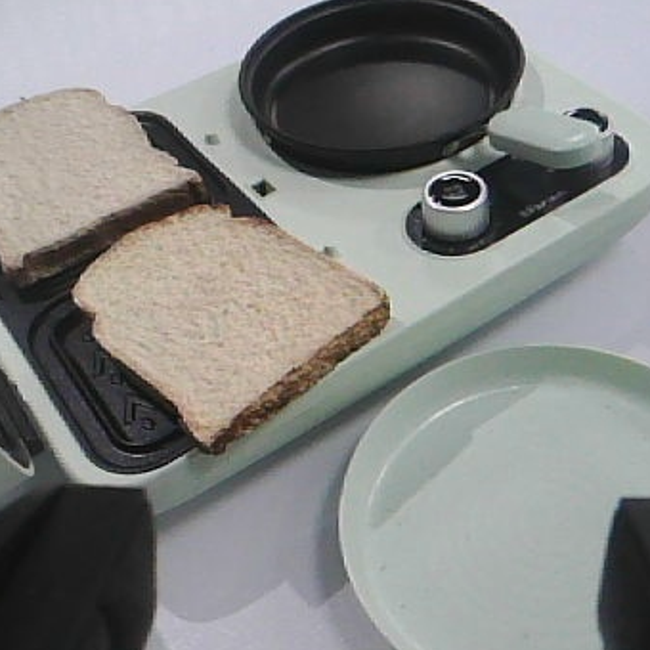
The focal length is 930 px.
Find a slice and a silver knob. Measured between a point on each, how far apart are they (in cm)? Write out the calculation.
Slice: pixel (226, 312), depth ≈ 43.2 cm
Silver knob: pixel (455, 195), depth ≈ 45.8 cm
Difference in the image plane ≈ 12.2 cm
Depth difference = 45.8 − 43.2 = 2.6 cm
Total distance = √(difference in the image plane² + depth difference²) = √(12.2² + 2.6²) = 12.5 cm
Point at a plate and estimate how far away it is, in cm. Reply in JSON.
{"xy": [486, 482], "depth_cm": 43.3}
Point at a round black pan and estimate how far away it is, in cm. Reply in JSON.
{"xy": [383, 81], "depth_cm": 57.5}
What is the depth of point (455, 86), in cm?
56.5
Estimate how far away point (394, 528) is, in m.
0.422
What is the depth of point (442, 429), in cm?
45.4
